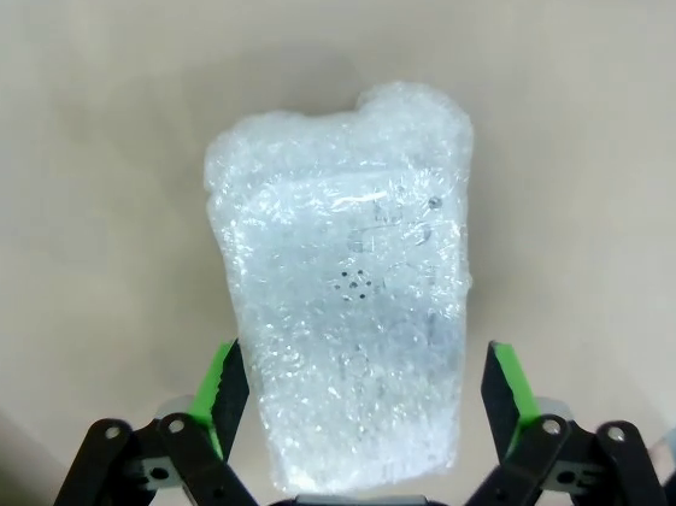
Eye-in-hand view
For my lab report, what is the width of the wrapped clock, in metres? 0.076 m or so.
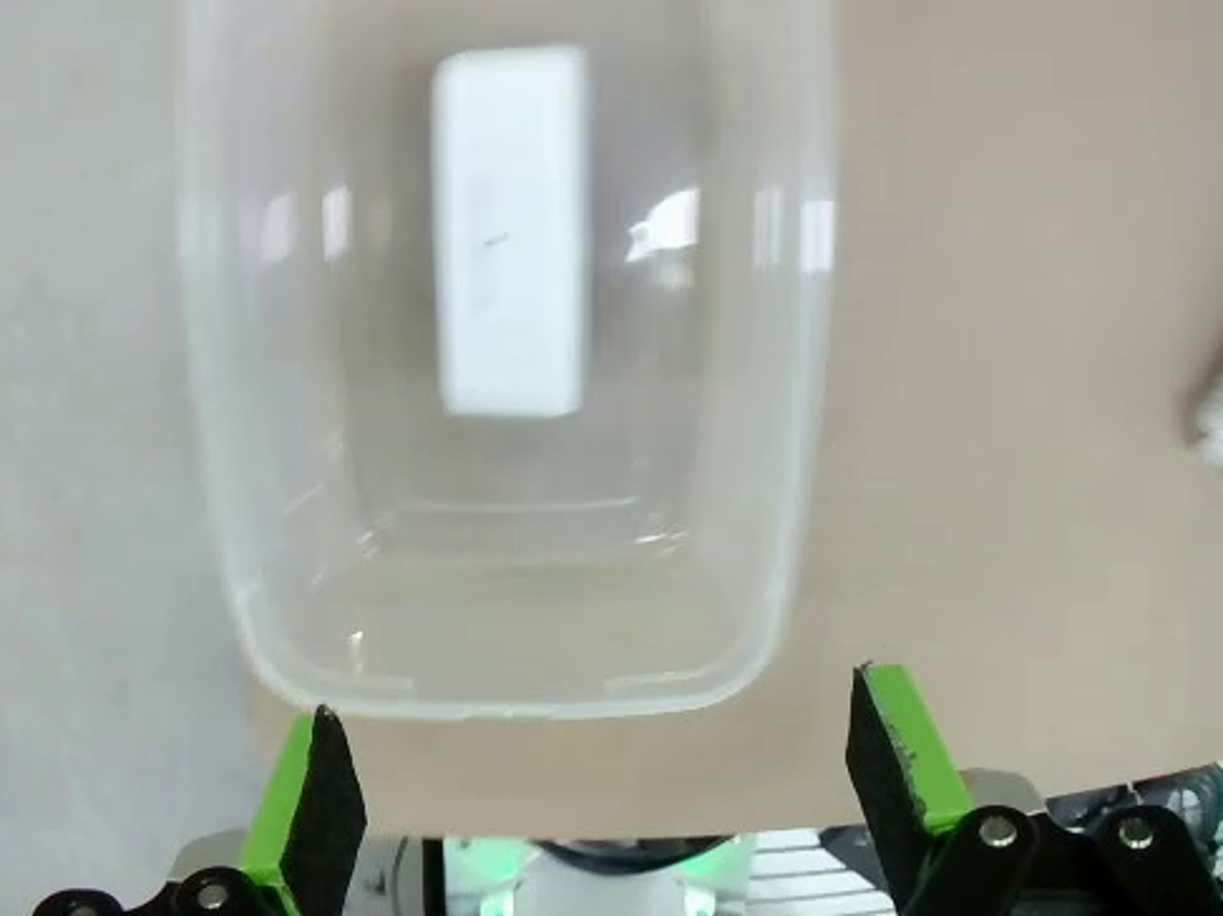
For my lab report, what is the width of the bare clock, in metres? 0.056 m or so.
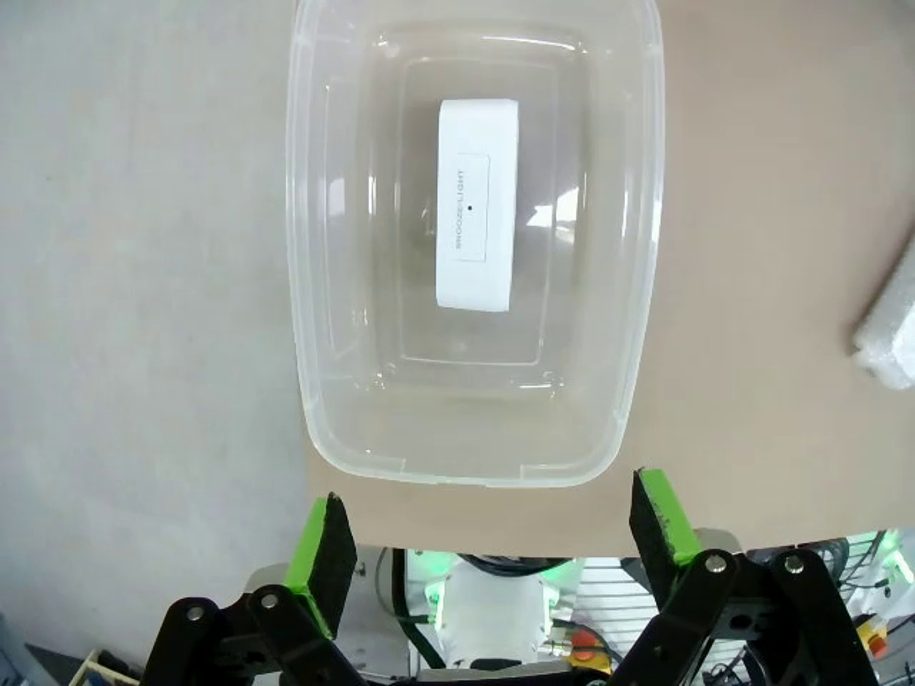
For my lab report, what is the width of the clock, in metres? 0.048 m or so.
